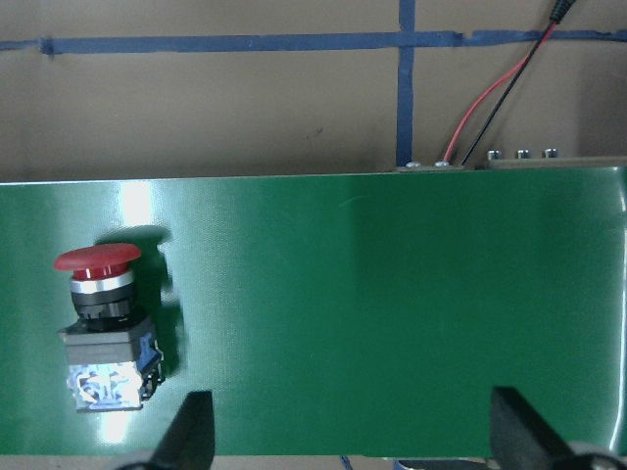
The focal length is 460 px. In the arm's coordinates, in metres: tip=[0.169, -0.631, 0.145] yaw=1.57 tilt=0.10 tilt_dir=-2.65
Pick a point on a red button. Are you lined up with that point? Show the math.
Red button: at (99, 261)
Where the gripper would land: (345, 340)
Error right in the picture ≈ -0.119 m
Error up in the picture ≈ 0.046 m
Picture right, in the arm's axes = (cos(yaw), sin(yaw)) = (cos(1.57), sin(1.57)) = (0.001, 1.000)
Picture up, in the arm's axes = (-sin(yaw), cos(yaw)) = (-1.000, 0.001)
Move = error right * picture right + error up * picture up = -0.119 * (0.001, 1.000) + 0.046 * (-1.000, 0.001) = (-0.046, -0.119) m
New position = tip + move = (0.169, -0.631) + (-0.046, -0.119) = (0.123, -0.750) m
Distance to move = sqrt((-0.046)^2 + (-0.119)^2) = 0.128 m
Lined up (within 0.02 m)? 0.128 >= 0.02, so no
